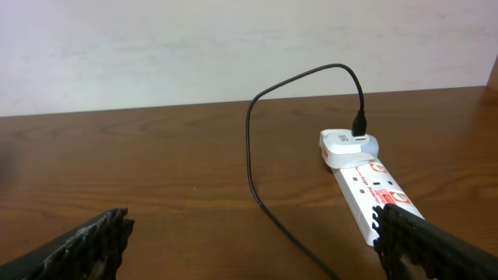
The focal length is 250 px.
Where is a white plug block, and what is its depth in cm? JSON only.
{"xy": [370, 189], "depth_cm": 29.2}
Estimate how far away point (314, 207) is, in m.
0.310
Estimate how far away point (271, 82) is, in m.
0.602
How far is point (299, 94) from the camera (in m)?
0.619
